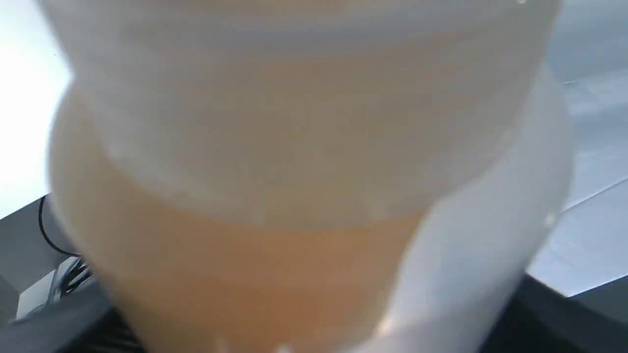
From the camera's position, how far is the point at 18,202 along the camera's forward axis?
1.512ft

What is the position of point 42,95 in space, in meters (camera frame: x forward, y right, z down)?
(0.366, -0.225, -0.058)

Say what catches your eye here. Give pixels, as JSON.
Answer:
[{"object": "bottle", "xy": [275, 206]}]

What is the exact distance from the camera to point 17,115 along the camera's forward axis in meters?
0.359

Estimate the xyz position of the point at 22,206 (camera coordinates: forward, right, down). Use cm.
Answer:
(47.3, -31.3, 4.3)

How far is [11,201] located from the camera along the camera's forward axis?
0.450 meters

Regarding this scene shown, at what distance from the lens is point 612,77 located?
0.545 meters

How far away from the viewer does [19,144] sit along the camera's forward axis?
39.2cm

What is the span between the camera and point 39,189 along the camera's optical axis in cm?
47.6

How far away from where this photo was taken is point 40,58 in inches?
13.00

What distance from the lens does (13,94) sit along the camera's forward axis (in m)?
0.337
